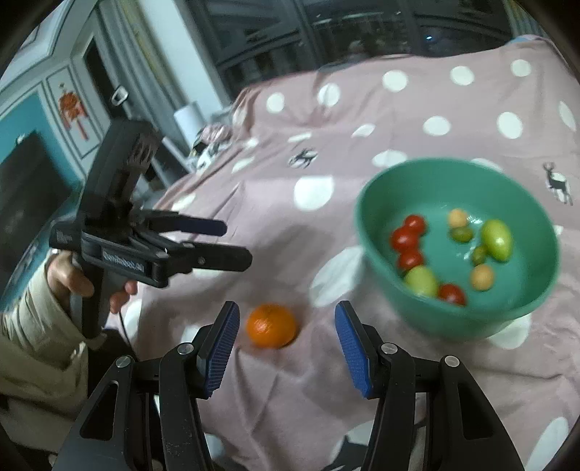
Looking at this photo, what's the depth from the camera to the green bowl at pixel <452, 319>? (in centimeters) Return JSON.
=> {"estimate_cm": 9.9}
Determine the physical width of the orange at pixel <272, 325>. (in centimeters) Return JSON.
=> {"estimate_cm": 4.7}
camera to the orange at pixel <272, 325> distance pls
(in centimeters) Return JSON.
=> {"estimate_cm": 17.7}
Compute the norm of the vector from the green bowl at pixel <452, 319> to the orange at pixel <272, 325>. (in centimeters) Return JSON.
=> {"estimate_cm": 13.6}
